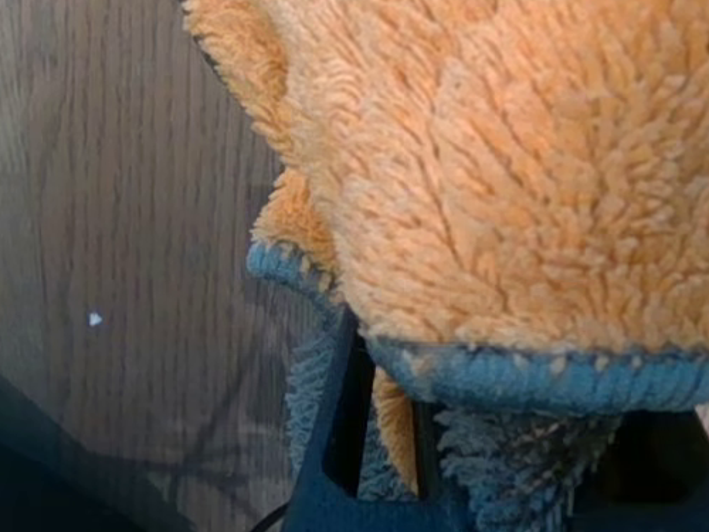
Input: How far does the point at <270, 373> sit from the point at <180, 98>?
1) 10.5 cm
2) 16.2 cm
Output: 2
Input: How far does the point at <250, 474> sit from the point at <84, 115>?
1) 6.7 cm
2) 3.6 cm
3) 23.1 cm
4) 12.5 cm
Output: 3
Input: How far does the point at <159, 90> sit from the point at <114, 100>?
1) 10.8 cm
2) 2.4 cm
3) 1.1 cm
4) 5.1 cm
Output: 2
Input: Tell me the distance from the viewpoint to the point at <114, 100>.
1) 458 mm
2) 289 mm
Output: 1
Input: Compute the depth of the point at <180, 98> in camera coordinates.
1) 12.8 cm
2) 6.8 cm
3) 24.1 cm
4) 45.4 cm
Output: 4
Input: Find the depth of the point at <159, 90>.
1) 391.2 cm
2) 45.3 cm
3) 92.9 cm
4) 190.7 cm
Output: 2
